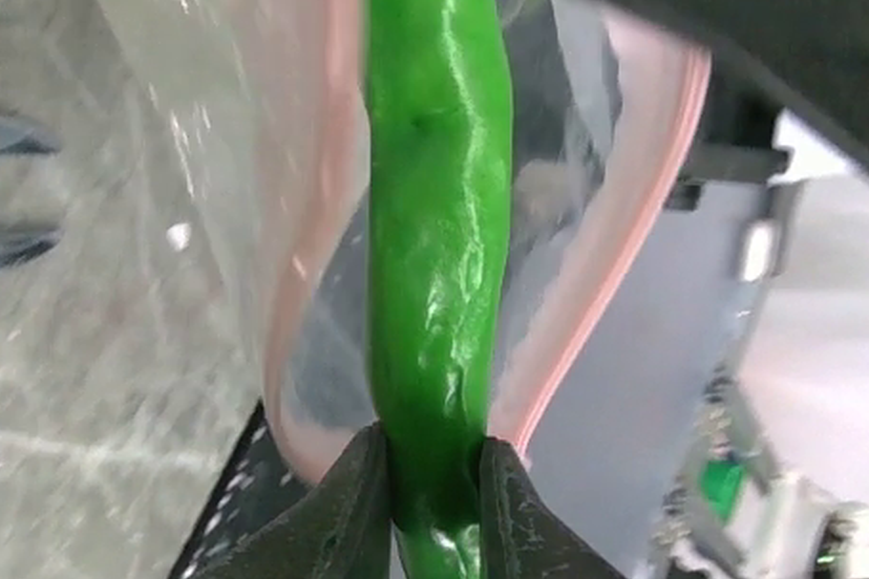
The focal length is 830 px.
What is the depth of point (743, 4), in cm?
9.6
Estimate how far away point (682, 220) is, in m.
0.68
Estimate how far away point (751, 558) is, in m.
0.98
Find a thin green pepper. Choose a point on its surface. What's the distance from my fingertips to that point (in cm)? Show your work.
Where the fingertips would meet: pixel (443, 452), depth: about 14.9 cm
Thin green pepper: pixel (436, 54), depth: about 11.4 cm
Ahead = object depth - fingertip depth = 11.4 - 14.9 = -3.5 cm
Right of the fingertips: about 0.0 cm
Down from the fingertips: about -5.9 cm
Total distance = sqrt(ahead^2 + right^2 + down^2) = sqrt((-3.5)^2 + 0.0^2 + (-5.9)^2) = 6.9 cm
